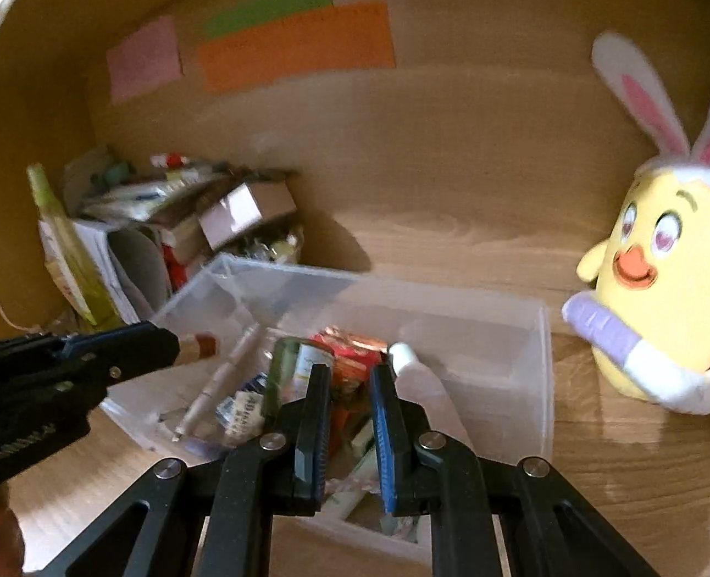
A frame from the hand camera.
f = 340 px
In camera coordinates, point (x=556, y=358) has a depth of 24 cm.
From the lens, point (x=375, y=190) is about 32 cm away.
Between point (x=294, y=199) and point (x=506, y=162), the object deeper in the scene is point (x=294, y=199).
The camera is separated from point (x=381, y=225) by 34 cm.
Measured point to point, point (x=506, y=162) and point (x=495, y=138) are 2 cm apart.
